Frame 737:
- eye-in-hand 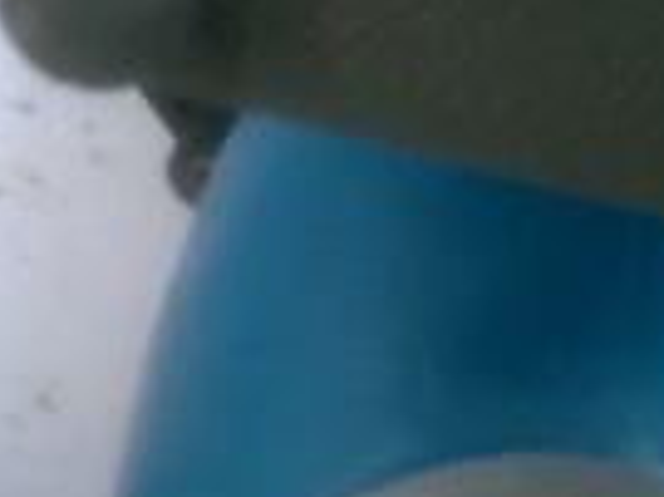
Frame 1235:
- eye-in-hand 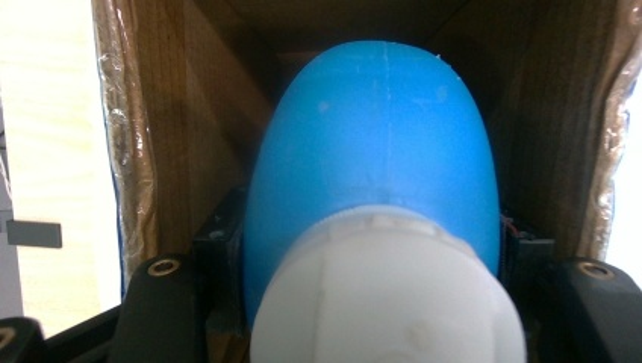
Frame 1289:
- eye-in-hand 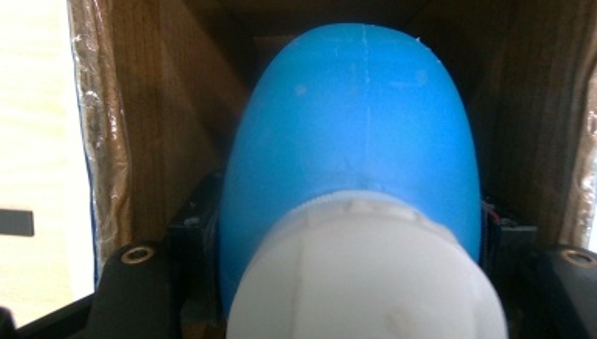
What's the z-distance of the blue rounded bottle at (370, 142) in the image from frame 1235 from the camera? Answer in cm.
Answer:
The depth of the blue rounded bottle at (370, 142) in the image from frame 1235 is 6.8 centimeters.
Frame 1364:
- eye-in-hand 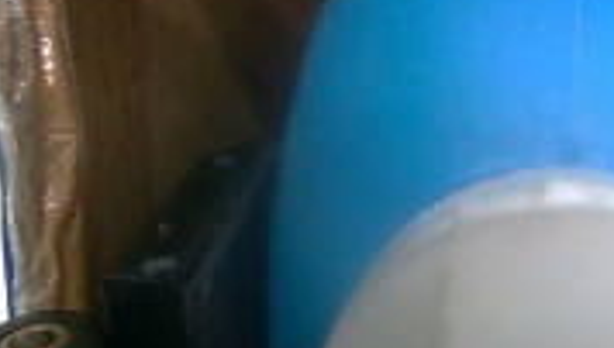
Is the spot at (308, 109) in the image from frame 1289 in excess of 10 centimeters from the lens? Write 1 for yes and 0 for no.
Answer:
0
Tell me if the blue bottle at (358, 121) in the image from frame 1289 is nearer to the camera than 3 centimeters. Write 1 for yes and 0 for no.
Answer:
0
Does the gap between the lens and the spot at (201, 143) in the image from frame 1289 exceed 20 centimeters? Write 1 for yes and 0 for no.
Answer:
0
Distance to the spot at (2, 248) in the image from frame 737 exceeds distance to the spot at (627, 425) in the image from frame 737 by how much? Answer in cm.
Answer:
From the viewpoint, the spot at (2, 248) in the image from frame 737 is farther than the spot at (627, 425) in the image from frame 737 by approximately 30.2 centimeters.
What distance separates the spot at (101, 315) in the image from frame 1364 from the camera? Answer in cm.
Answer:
The estimated depth of the spot at (101, 315) in the image from frame 1364 from the camera is 7.4 centimeters.
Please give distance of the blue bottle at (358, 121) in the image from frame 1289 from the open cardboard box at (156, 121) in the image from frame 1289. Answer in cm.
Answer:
Going straight from the blue bottle at (358, 121) in the image from frame 1289 to the open cardboard box at (156, 121) in the image from frame 1289 covers 5.3 centimeters.
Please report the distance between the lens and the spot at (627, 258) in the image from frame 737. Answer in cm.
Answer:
Seen from the camera, the spot at (627, 258) in the image from frame 737 lies at a depth of 6.8 centimeters.
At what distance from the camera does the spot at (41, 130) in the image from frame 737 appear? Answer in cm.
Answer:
The z-distance from the camera to the spot at (41, 130) in the image from frame 737 is 36.1 centimeters.
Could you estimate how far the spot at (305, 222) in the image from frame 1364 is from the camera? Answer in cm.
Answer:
The z-distance from the camera to the spot at (305, 222) in the image from frame 1364 is 7.6 centimeters.
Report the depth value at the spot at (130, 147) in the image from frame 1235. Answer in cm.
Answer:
From the lens, the spot at (130, 147) in the image from frame 1235 is about 6.8 centimeters away.
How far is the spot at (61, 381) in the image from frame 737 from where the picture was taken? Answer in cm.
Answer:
The spot at (61, 381) in the image from frame 737 lies at roughly 37.4 centimeters from the camera.
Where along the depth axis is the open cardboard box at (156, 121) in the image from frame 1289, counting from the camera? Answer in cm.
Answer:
Along the camera's viewing axis, the open cardboard box at (156, 121) in the image from frame 1289 is 8.7 centimeters out.
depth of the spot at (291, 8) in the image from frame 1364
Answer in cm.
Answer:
The camera sees the spot at (291, 8) in the image from frame 1364 at a depth of 16.6 centimeters.
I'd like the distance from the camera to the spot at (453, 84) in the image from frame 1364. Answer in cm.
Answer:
Measured from the camera, the spot at (453, 84) in the image from frame 1364 is 6.8 centimeters away.
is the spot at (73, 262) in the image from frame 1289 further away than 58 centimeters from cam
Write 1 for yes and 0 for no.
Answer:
0
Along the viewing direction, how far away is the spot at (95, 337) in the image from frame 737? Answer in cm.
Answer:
The scene depth at the spot at (95, 337) in the image from frame 737 is 37.1 centimeters.
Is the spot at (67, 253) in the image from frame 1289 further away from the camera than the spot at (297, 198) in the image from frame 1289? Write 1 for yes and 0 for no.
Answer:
1
